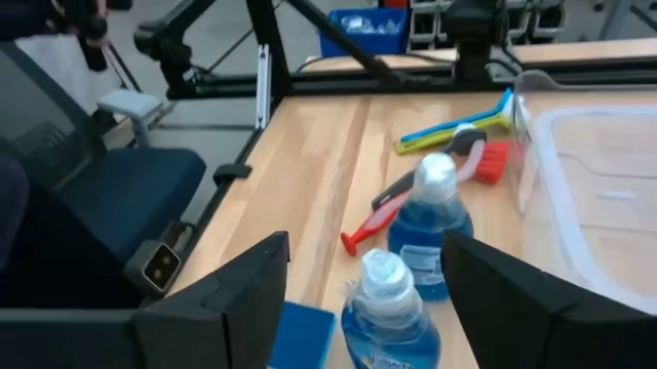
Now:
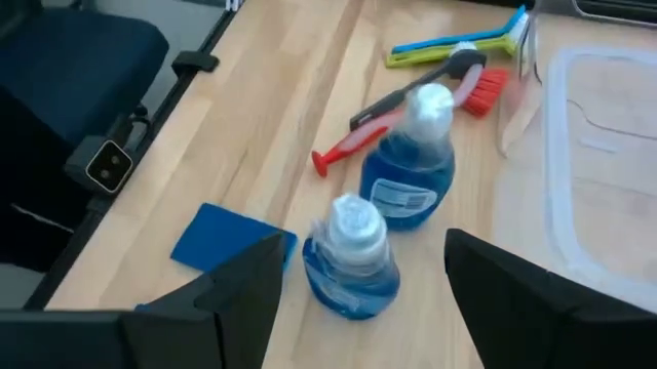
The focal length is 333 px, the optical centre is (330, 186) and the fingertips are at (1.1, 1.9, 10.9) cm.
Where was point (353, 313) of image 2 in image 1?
out of view
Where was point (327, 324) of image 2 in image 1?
out of view
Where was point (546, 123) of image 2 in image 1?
[546, 177]
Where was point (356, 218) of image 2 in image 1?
[383, 267]
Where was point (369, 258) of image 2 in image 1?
[401, 308]
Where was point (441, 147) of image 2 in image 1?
[454, 206]
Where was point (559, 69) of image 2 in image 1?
[546, 129]
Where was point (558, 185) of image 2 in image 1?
[569, 229]
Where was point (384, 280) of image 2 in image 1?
[421, 333]
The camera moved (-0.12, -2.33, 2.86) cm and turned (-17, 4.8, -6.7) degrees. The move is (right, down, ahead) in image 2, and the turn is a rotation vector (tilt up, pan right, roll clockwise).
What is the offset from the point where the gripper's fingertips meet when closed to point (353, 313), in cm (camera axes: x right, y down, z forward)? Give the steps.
In image 1: out of view, so can't triangulate
Estimated depth ≈ 25.8 cm
Right of the camera = (x - centre x) · depth / focal length = (353 - 330) · 25.8 / 333 = 1.8 cm
Down from the camera = (y - centre y) · depth / focal length = (313 - 186) · 25.8 / 333 = 9.8 cm
From the fingertips = (right, down, depth) - fingertips = (1.8, 9.8, 25.8) - (1.1, 1.9, 10.9) = (0.7, 7.9, 14.9) cm
If I closed now, would that point be between the fingertips? no
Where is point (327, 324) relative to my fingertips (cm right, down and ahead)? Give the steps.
In image 1: out of view, so can't triangulate
Estimated depth ≈ 28.6 cm
Right of the camera ≈ -0.2 cm
Down from the camera ≈ 12.0 cm
From the fingertips = (right, down, depth) - fingertips = (-0.2, 12.0, 28.6) - (1.1, 1.9, 10.9) = (-1.3, 10.1, 17.7) cm
If I closed now, would that point be between the fingertips? no
